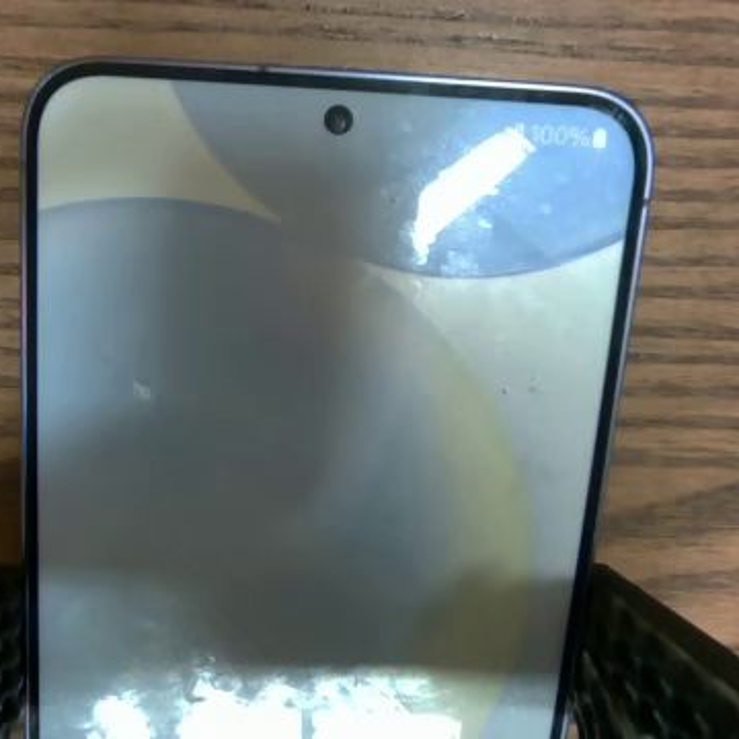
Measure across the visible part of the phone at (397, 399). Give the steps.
Real span ≈ 7.4 cm
Edges: (23, 399), (616, 399)
Span in pixels = 616 − 23 = 593 px
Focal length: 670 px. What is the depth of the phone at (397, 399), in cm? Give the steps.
Distance = focal length × real span / span in pixels = 670 × 7.4 / 593 = 8.4 cm
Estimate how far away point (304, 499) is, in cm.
8.5
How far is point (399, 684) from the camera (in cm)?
8.9
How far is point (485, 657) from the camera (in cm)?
8.9
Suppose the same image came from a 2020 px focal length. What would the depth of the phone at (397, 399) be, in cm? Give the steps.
Distance = focal length × real span / span in pixels = 2020 × 7.4 / 593 = 25.2 cm
